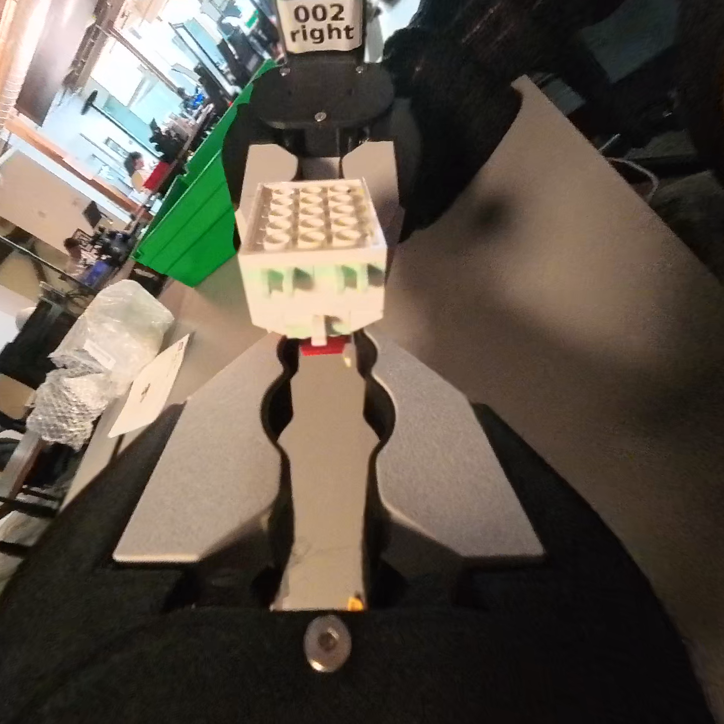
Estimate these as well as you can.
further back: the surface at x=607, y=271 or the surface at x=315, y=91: surface at x=315, y=91
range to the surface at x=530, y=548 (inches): 2.6
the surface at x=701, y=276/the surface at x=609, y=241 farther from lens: surface at x=609, y=241
